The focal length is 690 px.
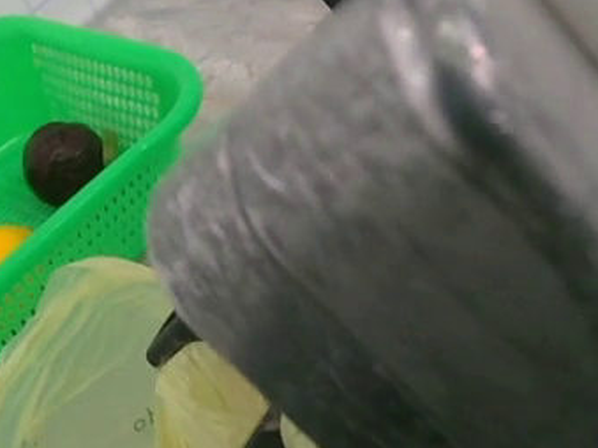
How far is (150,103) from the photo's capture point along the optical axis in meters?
0.48

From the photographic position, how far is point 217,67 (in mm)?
619

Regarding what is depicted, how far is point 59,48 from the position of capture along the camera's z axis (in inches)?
20.36

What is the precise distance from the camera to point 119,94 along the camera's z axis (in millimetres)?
505

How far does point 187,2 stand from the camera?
2.349ft

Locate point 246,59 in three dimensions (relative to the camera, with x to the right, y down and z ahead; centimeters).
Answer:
(-4.7, -14.9, 62.0)

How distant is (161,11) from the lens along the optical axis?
0.71m

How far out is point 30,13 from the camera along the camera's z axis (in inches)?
27.21

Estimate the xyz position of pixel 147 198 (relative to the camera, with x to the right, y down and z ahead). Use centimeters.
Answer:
(-9.5, -1.6, 44.1)

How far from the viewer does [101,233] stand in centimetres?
41.5

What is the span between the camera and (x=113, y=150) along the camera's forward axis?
51.2 cm

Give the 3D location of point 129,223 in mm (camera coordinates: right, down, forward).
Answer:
(-105, -1, 438)
